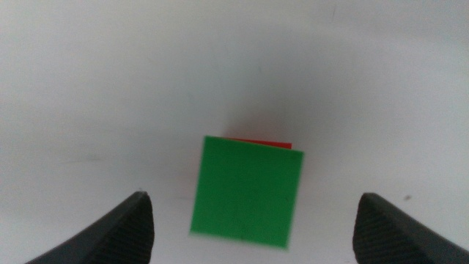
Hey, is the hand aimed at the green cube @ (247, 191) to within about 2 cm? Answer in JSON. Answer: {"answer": true}
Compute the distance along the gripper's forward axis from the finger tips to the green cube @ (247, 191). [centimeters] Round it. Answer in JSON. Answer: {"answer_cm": 4}
